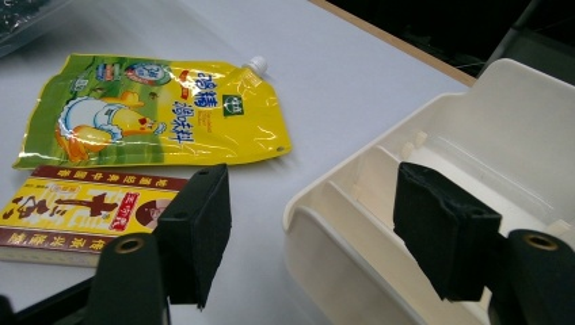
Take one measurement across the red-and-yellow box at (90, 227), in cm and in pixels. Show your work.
Physical size ≈ 6.4 cm
Edge pixels: (88, 266), (95, 170)
Size in pixels = √((95 − 88)² + (266 − 170)²) = 96 px
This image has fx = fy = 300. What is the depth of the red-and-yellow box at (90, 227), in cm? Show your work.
Depth = focal length × physical size / size in pixels = 300 × 6.4 / 96 = 20.0 cm
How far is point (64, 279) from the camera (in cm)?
17.6
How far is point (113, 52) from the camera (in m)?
0.33
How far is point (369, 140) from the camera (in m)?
0.29
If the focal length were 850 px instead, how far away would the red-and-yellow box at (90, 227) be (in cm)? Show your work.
Depth = focal length × physical size / size in pixels = 850 × 6.4 / 96 = 56.7 cm
